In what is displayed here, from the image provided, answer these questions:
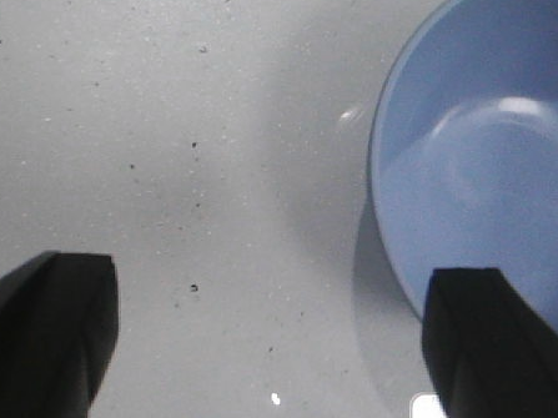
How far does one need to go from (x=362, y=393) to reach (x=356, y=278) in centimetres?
4.1

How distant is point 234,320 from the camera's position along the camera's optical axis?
8.86 inches

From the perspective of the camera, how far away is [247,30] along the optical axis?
235mm

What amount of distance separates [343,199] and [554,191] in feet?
0.274

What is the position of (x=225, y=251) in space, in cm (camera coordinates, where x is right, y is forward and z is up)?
(-2.0, 22.7, -1.6)

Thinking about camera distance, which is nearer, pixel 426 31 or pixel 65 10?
pixel 426 31

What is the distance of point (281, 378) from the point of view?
225 millimetres

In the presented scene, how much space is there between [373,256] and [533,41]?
0.097 metres

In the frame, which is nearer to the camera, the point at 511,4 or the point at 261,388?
the point at 511,4

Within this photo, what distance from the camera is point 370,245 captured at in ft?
0.761

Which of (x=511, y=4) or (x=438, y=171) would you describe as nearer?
(x=511, y=4)

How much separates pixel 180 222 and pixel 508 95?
137mm

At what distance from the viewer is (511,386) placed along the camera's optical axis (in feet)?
0.267

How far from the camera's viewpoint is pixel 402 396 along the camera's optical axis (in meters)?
0.228

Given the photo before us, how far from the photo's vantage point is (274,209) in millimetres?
230

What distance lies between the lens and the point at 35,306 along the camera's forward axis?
0.315 ft

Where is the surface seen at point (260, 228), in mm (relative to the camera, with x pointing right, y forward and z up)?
(-7, 229, -7)

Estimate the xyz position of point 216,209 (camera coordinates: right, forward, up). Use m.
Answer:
(-0.023, 0.228, 0.000)

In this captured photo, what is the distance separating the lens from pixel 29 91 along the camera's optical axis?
22.5 cm

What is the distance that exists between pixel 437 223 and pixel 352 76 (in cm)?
6.6

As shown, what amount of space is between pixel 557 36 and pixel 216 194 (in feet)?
0.444
